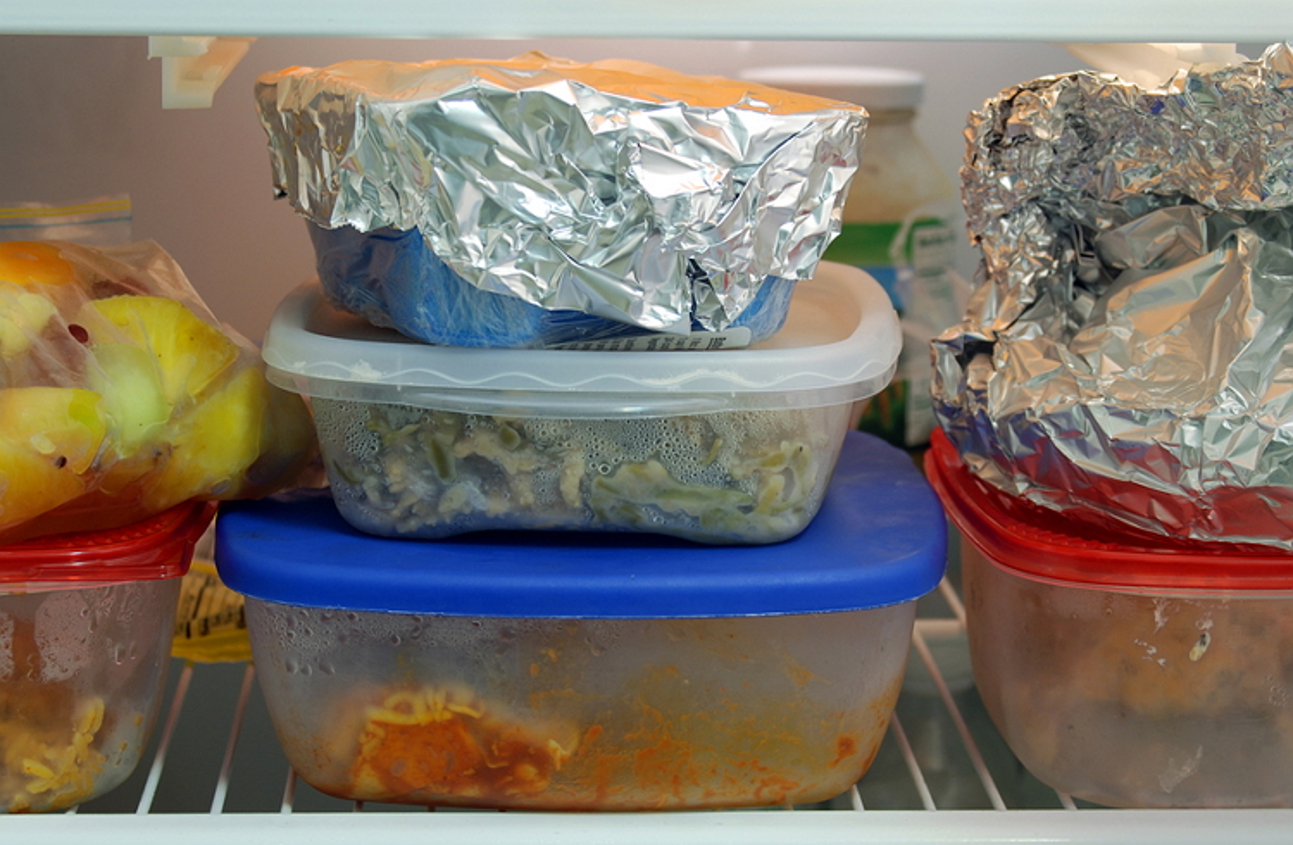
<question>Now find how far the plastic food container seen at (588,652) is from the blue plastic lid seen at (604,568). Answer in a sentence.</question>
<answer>The segment joining the blue plastic lid seen at (604,568) and the plastic food container seen at (588,652) has a length of 31 millimeters.</answer>
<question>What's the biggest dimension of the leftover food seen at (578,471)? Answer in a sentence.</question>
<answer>Measured end to end, the leftover food seen at (578,471) is approximately 162 millimeters.</answer>
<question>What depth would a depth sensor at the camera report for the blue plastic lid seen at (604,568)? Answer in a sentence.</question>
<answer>In camera coordinates, the blue plastic lid seen at (604,568) has a depth of 550 millimeters.</answer>
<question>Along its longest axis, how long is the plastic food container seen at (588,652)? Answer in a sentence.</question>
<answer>Taking its longest dimension, the plastic food container seen at (588,652) measures about 214 millimeters.</answer>
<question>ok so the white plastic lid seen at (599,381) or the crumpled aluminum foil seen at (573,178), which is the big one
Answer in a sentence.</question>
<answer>In actual size, the bigger of the crumpled aluminum foil seen at (573,178) and the white plastic lid seen at (599,381) is the white plastic lid.</answer>
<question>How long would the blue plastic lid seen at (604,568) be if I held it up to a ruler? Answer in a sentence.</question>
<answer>Measured end to end, the blue plastic lid seen at (604,568) is approximately 233 millimeters.</answer>
